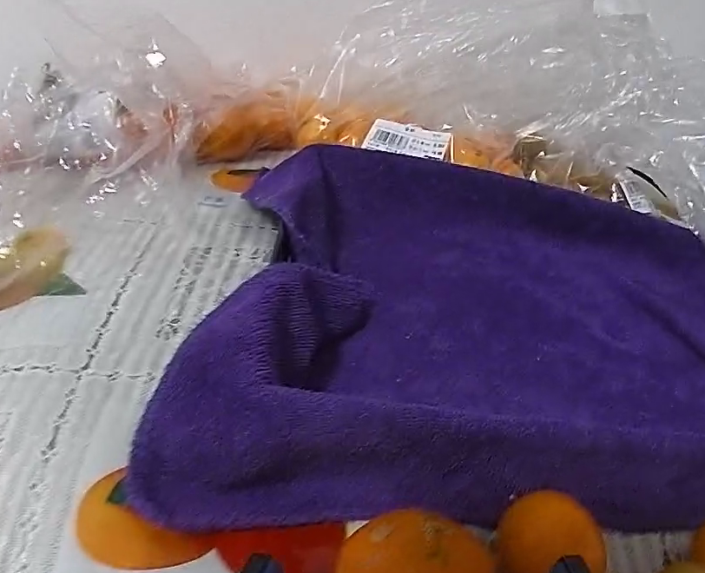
| sensor-to-point at x=113, y=289 distance | 0.233 m |
| closer one (the point at x=82, y=558, the point at x=378, y=98) | The point at x=82, y=558 |
| Euclidean distance the point at x=378, y=98 to the point at x=113, y=289 | 0.246 m |
| depth reading for the point at x=315, y=572 | 0.134 m |
| the point at x=661, y=550 camera depth | 0.150 m |
| Euclidean the point at x=406, y=72–the point at x=315, y=572 | 0.362 m |
| the point at x=629, y=207 ↔ the point at x=661, y=550 distance | 0.272 m |
